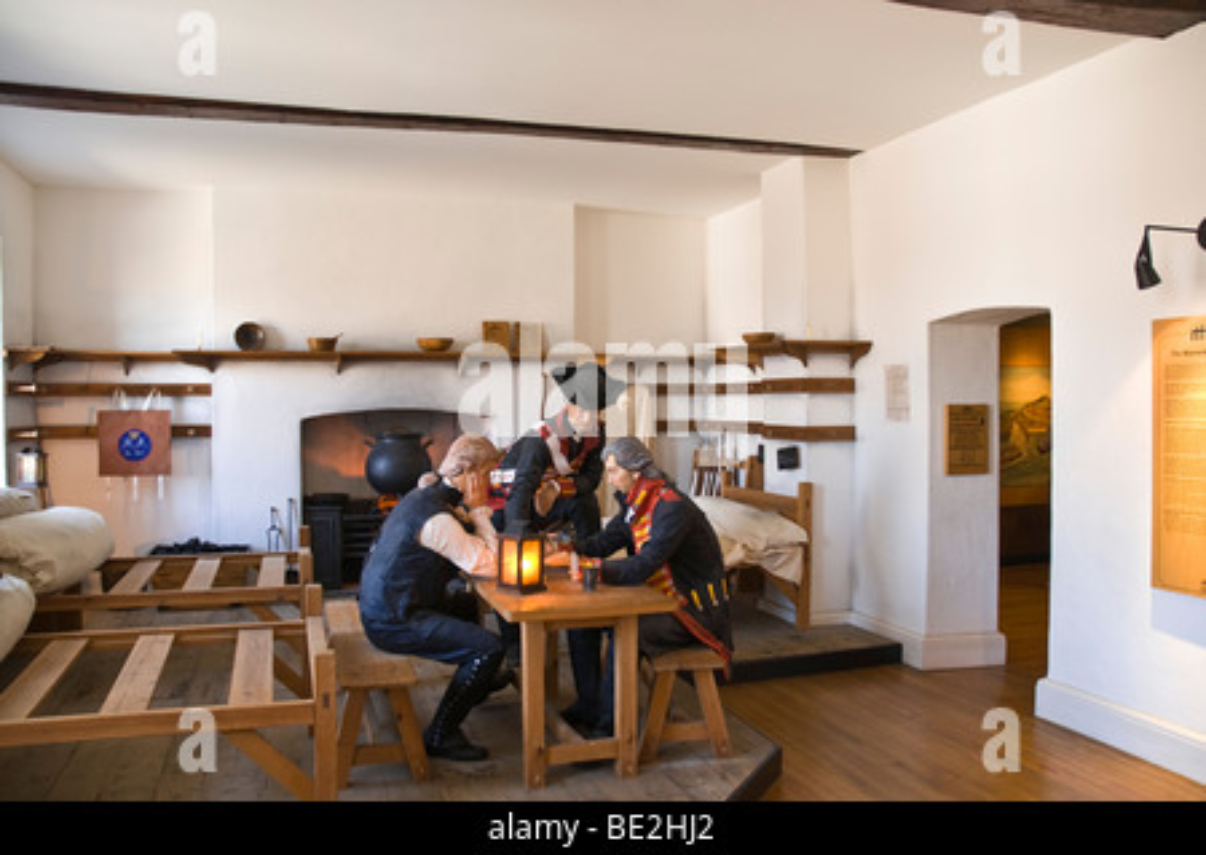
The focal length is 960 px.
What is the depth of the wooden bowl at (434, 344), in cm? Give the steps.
Edge pixels: (416, 344), (453, 344)
True size ≈ 28.2 cm
Apparent size = 453 − 416 = 37 px
Distance = focal length × true size / apparent size = 960 × 28.2 / 37 = 731.7 cm
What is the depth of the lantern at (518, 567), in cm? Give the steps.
Edge pixels: (523, 534), (523, 593)
True size ≈ 21.8 cm
Apparent size = 593 − 534 = 59 px
Distance = focal length × true size / apparent size = 960 × 21.8 / 59 = 354.7 cm
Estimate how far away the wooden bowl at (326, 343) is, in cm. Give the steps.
Edge pixels: (306, 344), (339, 342)
True size ≈ 24.5 cm
Apparent size = √((339 − 306)² + (344 − 342)²) = 33 px
Distance = focal length × true size / apparent size = 960 × 24.5 / 33 = 712.7 cm
